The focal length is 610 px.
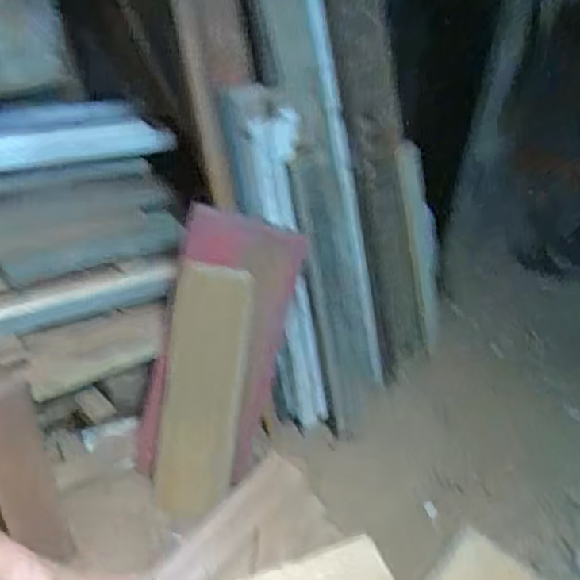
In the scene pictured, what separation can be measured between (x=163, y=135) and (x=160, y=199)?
0.222 metres

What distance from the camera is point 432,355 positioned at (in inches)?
72.82

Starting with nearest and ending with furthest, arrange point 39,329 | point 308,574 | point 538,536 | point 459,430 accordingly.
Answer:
1. point 308,574
2. point 39,329
3. point 538,536
4. point 459,430

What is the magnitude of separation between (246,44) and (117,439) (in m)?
1.084

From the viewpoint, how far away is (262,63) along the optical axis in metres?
1.427

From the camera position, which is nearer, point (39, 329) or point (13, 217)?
point (39, 329)

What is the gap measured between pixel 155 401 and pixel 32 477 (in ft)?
1.166

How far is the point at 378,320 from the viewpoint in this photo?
5.854 ft

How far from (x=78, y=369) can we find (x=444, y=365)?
41.44 inches

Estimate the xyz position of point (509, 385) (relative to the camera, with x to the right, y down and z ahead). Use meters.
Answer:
(0.666, 0.288, 1.845)

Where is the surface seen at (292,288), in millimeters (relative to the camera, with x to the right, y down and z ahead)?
(6, -4, 1591)

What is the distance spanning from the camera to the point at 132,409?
5.390 feet

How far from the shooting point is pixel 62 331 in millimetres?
1472

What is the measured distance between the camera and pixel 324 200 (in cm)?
155.3

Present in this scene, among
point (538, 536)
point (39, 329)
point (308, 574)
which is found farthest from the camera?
point (538, 536)

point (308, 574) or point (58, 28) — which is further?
point (58, 28)

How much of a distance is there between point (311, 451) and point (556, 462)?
693 mm

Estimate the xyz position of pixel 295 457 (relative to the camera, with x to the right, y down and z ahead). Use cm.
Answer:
(1.6, 48.1, 174.2)

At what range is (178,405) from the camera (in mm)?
1689

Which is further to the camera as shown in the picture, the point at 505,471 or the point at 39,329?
the point at 505,471

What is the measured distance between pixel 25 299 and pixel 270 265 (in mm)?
611

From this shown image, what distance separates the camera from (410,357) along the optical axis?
1830 mm

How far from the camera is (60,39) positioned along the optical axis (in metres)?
1.775
